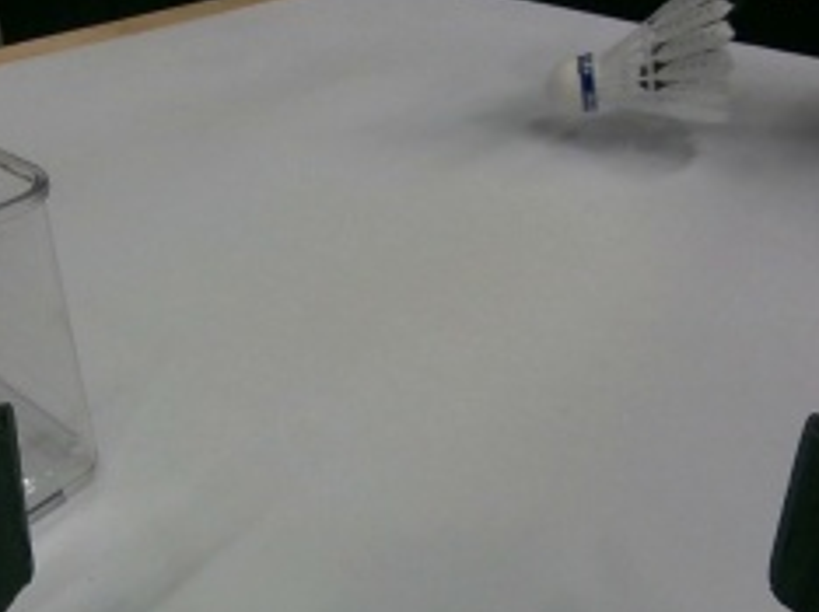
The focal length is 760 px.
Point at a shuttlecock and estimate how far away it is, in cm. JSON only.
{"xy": [645, 71], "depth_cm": 34.9}
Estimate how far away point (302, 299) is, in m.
0.26
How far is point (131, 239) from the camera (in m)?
0.29
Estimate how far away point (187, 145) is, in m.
0.36
